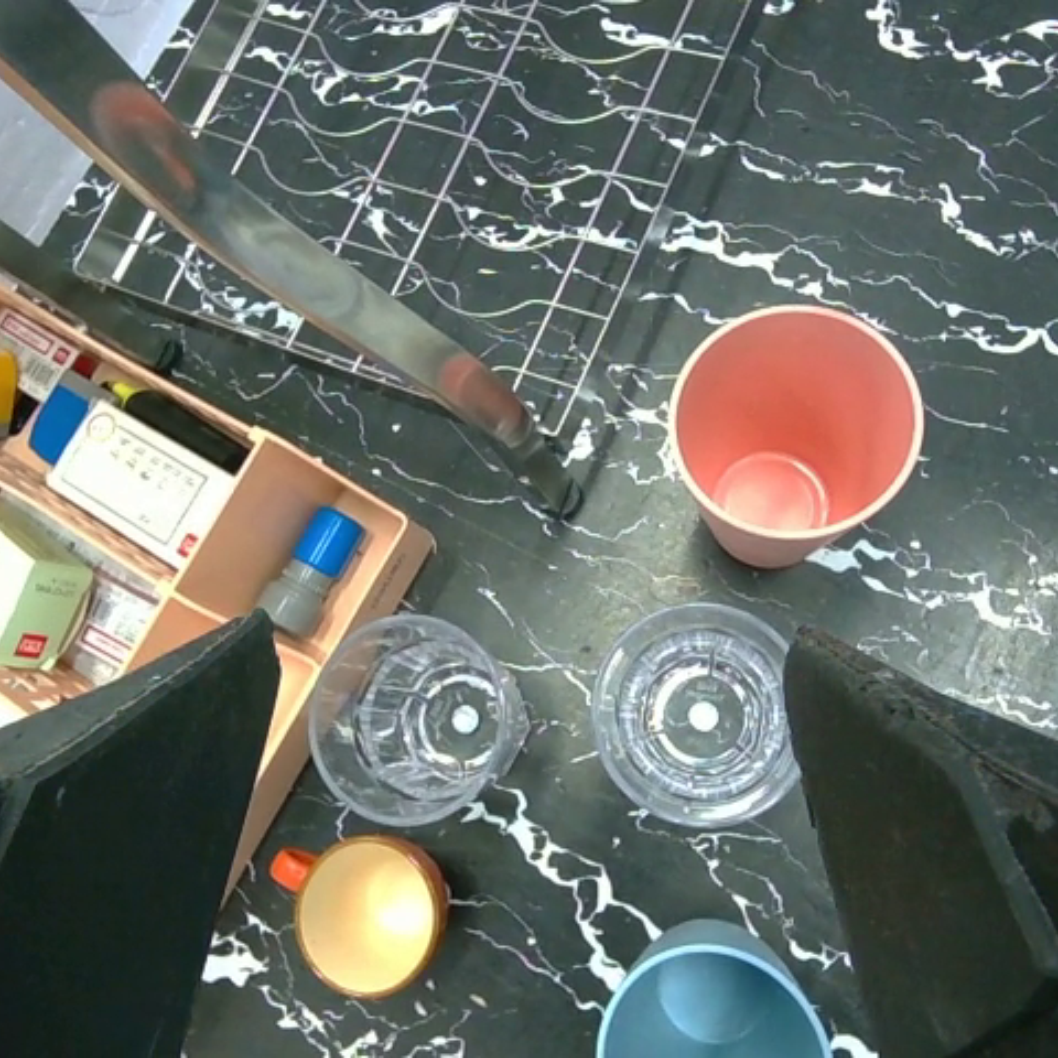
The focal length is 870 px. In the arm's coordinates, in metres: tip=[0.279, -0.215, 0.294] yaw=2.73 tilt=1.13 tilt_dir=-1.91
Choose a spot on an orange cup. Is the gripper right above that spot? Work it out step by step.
Orange cup: pixel (371, 898)
Going straight down, the gripper lands at: (626, 717)
Offset right in the image ≈ -0.109 m
Offset up in the image ≈ -0.078 m
Image right, in the arm's axes = (cos(yaw), sin(yaw)) = (cos(2.73), sin(2.73)) = (-0.916, 0.400)
Image up, in the arm's axes = (-sin(yaw), cos(yaw)) = (-0.400, -0.916)
Move = offset right × image right + offset up × image up = -0.109 × (-0.916, 0.400) + (-0.078) × (-0.400, -0.916) = (0.131, 0.028) m
Goal = tip + move = (0.279, -0.215) + (0.131, 0.028) = (0.410, -0.187) m
Distance to move = √(0.131² + 0.028²) = 0.134 m
Lined up (within 0.02 m)? 0.134 ≥ 0.02, so no
